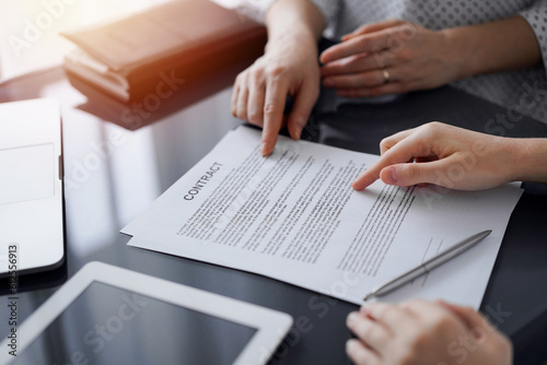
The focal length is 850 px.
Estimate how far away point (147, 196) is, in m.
0.73
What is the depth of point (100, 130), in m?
0.82
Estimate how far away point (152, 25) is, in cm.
92.4
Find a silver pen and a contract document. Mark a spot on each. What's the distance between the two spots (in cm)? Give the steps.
Silver pen: pixel (428, 265), depth ≈ 62.6 cm
Contract document: pixel (325, 221), depth ≈ 67.8 cm
Gap in the image plane ≈ 7.8 cm
Depth gap = 67.8 − 62.6 = 5.2 cm
Distance = √(gap in the image plane² + depth gap²) = √(7.8² + 5.2²) = 9.4 cm
